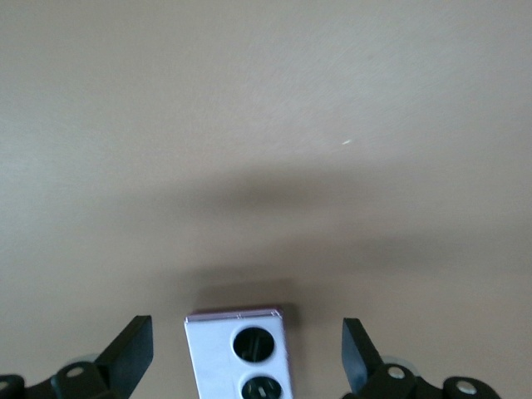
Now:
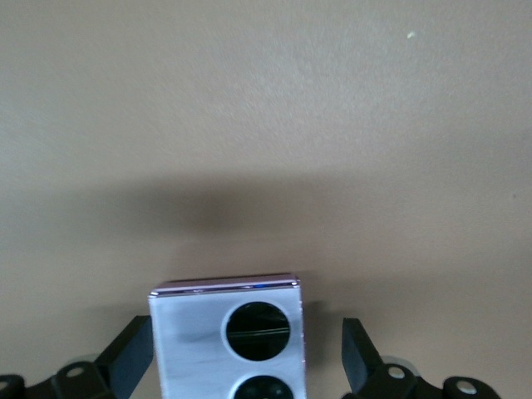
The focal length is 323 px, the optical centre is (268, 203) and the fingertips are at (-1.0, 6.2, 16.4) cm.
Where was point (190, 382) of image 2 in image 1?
[212, 379]
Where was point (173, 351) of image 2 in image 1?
[200, 358]
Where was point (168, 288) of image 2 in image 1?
[195, 315]
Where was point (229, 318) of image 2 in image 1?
[235, 337]
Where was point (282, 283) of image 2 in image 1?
[269, 314]
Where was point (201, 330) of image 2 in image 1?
[217, 345]
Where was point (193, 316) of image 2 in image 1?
[211, 336]
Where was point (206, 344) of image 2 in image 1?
[220, 354]
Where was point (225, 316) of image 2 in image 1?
[232, 336]
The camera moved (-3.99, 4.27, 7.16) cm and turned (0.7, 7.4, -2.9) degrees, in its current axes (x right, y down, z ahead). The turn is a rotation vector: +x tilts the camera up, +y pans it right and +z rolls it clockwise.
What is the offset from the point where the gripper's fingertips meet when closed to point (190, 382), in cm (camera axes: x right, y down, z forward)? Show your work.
In image 1: (212, 379)
Lens distortion: small
Corrected for the turn = (212, 379) rotated by (-0.7, -7.4, 2.9) degrees = (158, 386)
Disparity in x = 158 - 190 = -32 px
Pixels from centre = 158 - 268 = -110 px
Depth = (focal length × move right - pixels from centre × move ahead) / disparity = (323 × (-3.99) - (-110) × 7.16) / (-32) = (-1288.77 - (-787.6)) / (-32) = -501.17 / (-32) = 15.7 cm
Right of the camera = (x - centre x) × depth / focal length = (190 - 268) × 15.7 / 323 = -3.8 cm
Down from the camera = (y - centre y) × depth / focal length = (382 - 203) × 15.7 / 323 = 8.7 cm
From the fingertips = (right, down, depth) - fingertips = (-3.8, 8.7, 15.7) - (-1.0, 6.2, 16.4) = (-2.8, 2.5, -0.7) cm
Between the fingers? no
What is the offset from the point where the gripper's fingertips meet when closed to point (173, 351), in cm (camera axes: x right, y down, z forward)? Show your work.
In image 1: (200, 358)
Lens distortion: small
Corrected for the turn = (200, 358) rotated by (-0.7, -7.4, 2.9) degrees = (146, 364)
Disparity in x = 146 - 173 = -27 px
Pixels from centre = 146 - 268 = -122 px
Depth = (focal length × move right - pixels from centre × move ahead) / disparity = (323 × (-3.99) - (-122) × 7.16) / (-27) = (-1288.77 - (-873.52)) / (-27) = -415.25 / (-27) = 15.4 cm
Right of the camera = (x - centre x) × depth / focal length = (173 - 268) × 15.4 / 323 = -4.5 cm
Down from the camera = (y - centre y) × depth / focal length = (351 - 203) × 15.4 / 323 = 7.1 cm
From the fingertips = (right, down, depth) - fingertips = (-4.5, 7.1, 15.4) - (-1.0, 6.2, 16.4) = (-3.5, 0.9, -1.0) cm
Between the fingers? maybe
